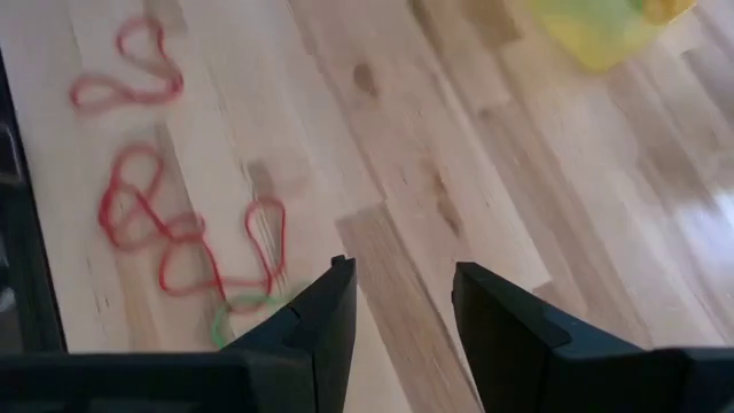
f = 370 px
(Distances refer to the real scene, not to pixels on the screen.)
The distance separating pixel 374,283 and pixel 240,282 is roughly 9.0cm.
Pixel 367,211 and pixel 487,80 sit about 15.5cm from each other.
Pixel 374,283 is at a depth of 25.6cm.
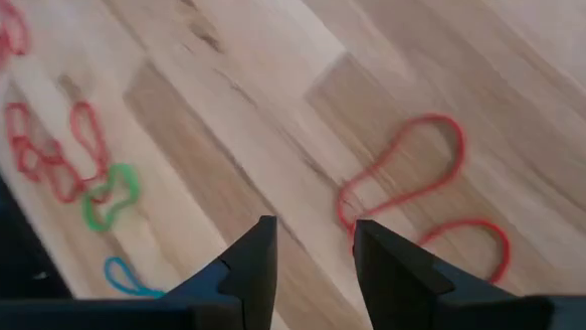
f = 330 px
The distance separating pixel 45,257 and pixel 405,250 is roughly 35.9cm.
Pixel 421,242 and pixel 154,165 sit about 17.6cm from each other.
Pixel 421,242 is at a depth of 15.1cm.
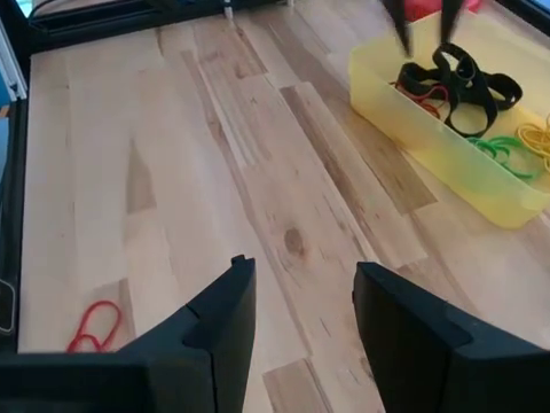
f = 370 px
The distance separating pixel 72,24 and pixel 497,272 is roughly 66.0cm.
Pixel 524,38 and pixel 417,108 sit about 32.1cm from each other.
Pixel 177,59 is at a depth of 53.3cm.
